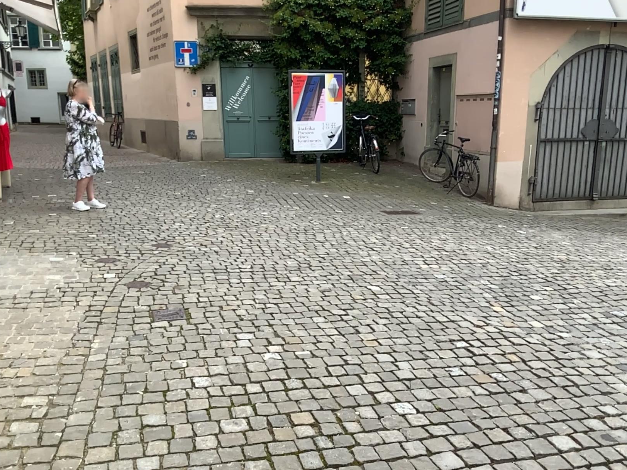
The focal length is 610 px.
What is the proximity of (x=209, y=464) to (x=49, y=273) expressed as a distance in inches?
121

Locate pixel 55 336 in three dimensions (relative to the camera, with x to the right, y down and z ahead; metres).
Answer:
(-1.50, 0.59, 3.56)

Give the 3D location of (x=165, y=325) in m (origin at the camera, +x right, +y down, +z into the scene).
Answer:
(-0.92, 0.57, 3.83)

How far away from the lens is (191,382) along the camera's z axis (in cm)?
305

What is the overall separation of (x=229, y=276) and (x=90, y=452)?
2630 mm

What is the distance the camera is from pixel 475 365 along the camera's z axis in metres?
3.48

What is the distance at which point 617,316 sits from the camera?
4641 mm

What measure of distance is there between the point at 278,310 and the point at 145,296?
98 centimetres

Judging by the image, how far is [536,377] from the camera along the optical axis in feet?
11.1

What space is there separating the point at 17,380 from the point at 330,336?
68.8 inches

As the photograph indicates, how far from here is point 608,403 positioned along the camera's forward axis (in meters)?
3.10

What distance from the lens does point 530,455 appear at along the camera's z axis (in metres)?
2.56

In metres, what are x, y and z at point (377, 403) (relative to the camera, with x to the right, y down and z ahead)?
(0.31, 0.81, 2.94)

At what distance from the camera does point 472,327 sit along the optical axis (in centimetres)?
413

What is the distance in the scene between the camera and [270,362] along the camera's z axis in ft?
10.9

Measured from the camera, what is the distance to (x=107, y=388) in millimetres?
2945
